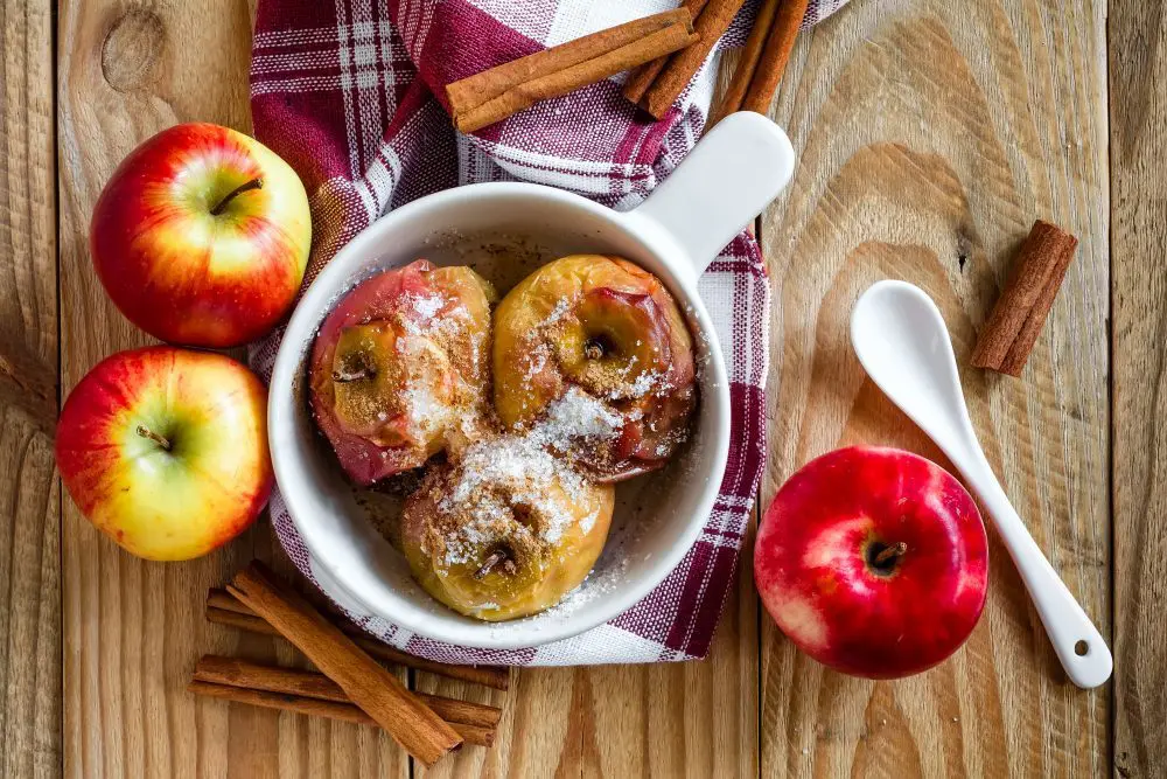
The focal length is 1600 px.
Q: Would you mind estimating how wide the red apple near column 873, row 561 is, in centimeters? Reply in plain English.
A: 7.3 cm or so.
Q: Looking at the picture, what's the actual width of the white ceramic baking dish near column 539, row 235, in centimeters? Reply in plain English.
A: Looks like 13.2 cm.
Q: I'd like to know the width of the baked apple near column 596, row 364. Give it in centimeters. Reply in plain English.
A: My estimate is 6.7 cm.
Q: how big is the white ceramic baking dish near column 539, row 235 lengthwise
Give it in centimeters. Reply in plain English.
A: Looks like 19.1 cm.
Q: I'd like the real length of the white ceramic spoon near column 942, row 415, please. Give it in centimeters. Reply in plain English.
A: Somewhere around 14.9 cm.
